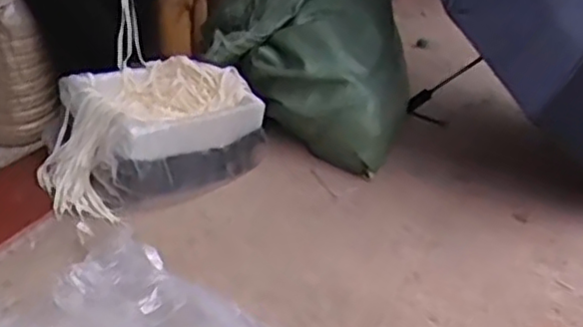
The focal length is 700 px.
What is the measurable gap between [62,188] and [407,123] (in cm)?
88.6

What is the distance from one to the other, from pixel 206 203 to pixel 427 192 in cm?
51.0

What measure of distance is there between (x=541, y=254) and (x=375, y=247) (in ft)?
1.129

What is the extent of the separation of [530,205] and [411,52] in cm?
93.1

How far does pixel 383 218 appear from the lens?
4.620ft

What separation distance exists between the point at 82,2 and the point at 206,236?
1.850ft

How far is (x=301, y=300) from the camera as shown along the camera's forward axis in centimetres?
116.7

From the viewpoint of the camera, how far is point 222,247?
1320 millimetres

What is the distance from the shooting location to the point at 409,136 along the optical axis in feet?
5.728

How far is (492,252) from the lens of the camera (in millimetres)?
1391

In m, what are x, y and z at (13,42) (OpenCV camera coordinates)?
(-0.556, -0.242, 1.374)

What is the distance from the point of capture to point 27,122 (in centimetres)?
143.7

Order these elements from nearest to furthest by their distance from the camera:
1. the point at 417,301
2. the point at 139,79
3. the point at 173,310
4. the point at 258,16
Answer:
the point at 173,310 < the point at 417,301 < the point at 139,79 < the point at 258,16

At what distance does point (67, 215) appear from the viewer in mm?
1261

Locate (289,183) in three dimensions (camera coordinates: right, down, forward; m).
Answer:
(-0.005, 0.042, 1.449)

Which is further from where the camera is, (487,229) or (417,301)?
(487,229)

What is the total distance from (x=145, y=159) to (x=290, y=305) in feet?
1.227

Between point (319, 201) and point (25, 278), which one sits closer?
point (25, 278)

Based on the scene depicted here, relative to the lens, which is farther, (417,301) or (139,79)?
(139,79)

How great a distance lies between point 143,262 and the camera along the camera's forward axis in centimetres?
113.1

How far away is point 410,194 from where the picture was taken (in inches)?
59.82

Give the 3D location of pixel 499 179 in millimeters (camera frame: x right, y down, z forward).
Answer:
(477, 37, 1617)

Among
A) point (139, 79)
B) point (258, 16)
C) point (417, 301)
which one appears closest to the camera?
point (417, 301)
